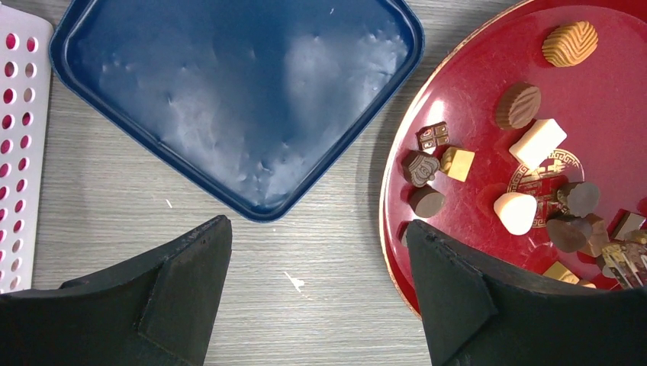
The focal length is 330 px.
Question for the scene: gripper goes 300mm ahead in its facing direction — is the blue tray near (246, 84) still beyond it?
[A] No
[B] Yes
A

State the lateral offset of the blue tray near (246, 84) with respect to the gripper tips.
[A] left 51mm
[B] right 51mm
A

What's the straight-line gap from fingertip to the chocolate near (519, 103)?
[A] 326mm
[B] 188mm
B

Give the horizontal offset in the image from the fingertips to the white perforated basket near (25, 30).
[A] right 166mm
[B] left 166mm
B

Measure how far the red plate near (593, 91) is from the gripper's fingertips.
[A] 534mm
[B] 1100mm
[C] 259mm
[D] 126mm
C

Along the tool's pointing axis, how far past the tip is the white perforated basket near (25, 30)?
[A] 104mm
[B] 57mm
[C] 31mm
[D] 17mm
A

